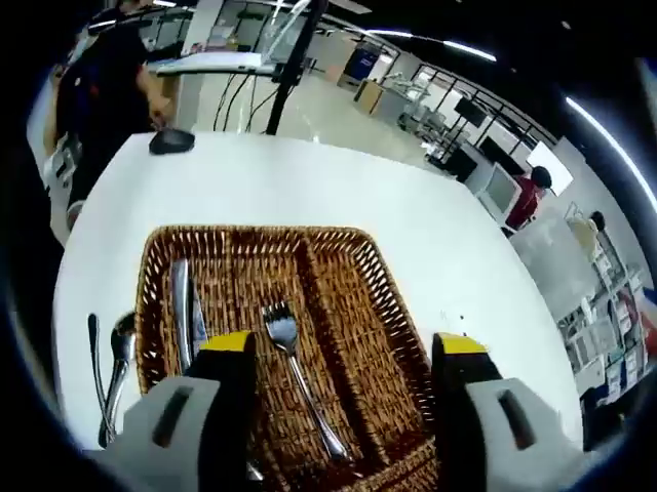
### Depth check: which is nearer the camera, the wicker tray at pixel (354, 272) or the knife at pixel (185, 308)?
The knife

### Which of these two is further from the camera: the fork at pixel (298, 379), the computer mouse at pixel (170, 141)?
The computer mouse

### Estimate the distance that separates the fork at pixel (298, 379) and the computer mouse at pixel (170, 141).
About 427mm

